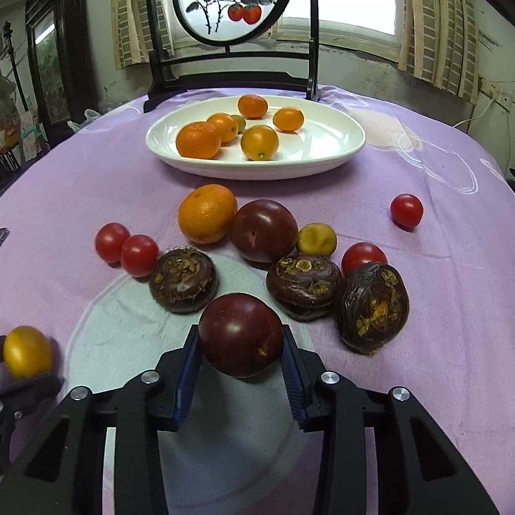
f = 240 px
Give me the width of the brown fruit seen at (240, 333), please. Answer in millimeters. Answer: 39
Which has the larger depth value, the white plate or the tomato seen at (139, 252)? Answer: white plate
